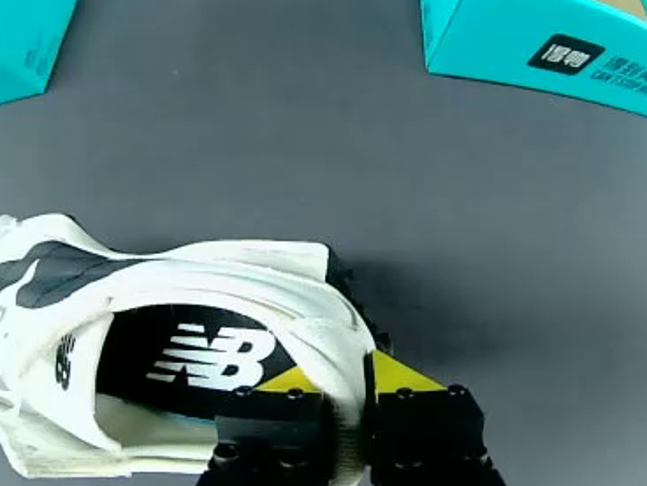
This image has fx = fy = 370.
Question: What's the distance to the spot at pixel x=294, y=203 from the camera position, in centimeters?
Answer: I'd say 29.9 cm.

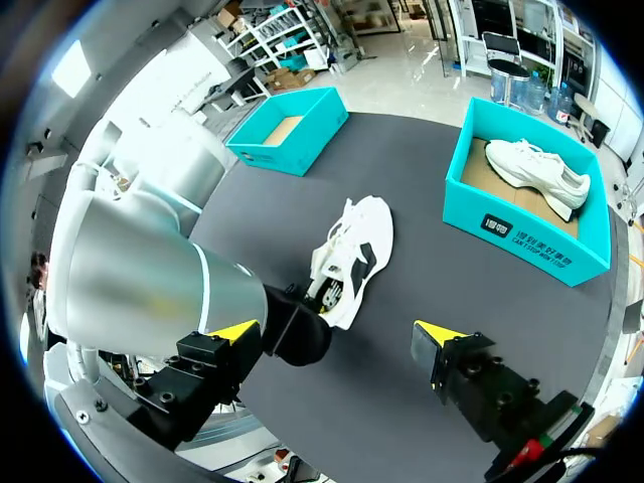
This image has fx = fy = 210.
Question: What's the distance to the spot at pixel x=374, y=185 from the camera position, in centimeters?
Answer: I'd say 50.9 cm.

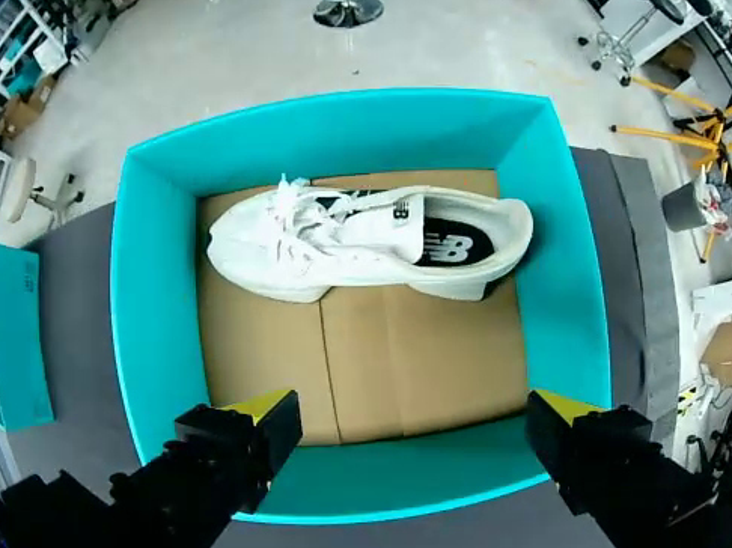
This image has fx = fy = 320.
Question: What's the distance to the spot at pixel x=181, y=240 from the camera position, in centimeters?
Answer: I'd say 30.0 cm.

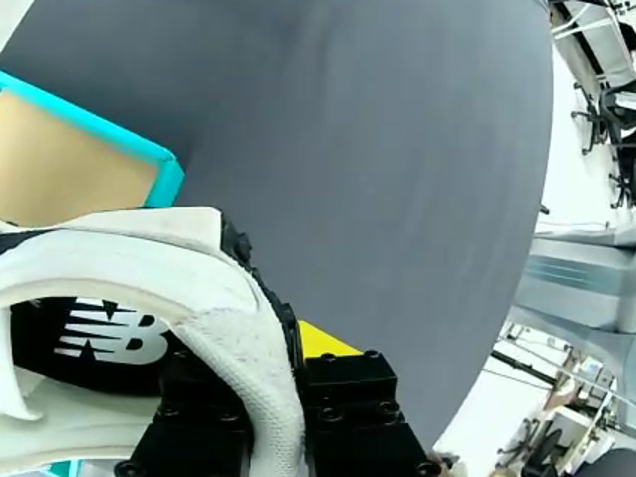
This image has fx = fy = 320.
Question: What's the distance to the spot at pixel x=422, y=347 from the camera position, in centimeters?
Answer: I'd say 48.9 cm.

